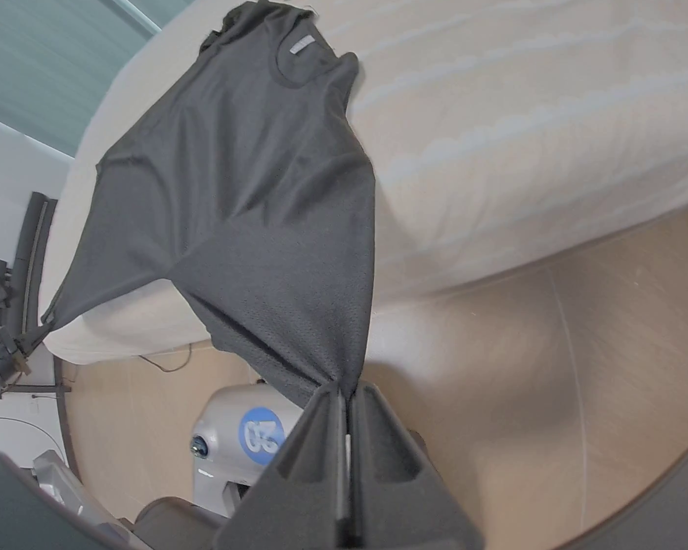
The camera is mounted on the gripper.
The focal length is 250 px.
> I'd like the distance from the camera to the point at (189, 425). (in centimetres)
around 74.9cm
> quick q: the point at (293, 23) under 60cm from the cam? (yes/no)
yes
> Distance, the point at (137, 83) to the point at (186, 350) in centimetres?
around 93.7cm
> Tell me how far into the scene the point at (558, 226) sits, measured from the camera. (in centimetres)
around 19.9cm
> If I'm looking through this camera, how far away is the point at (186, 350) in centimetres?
around 80.8cm
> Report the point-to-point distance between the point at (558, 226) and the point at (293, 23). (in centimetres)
around 41.4cm
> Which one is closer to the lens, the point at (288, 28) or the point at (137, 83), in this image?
the point at (288, 28)
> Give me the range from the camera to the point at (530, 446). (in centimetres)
around 41.0cm
